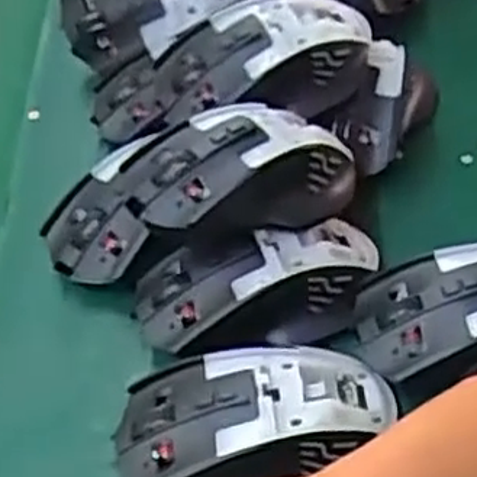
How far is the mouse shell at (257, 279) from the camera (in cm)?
43.7
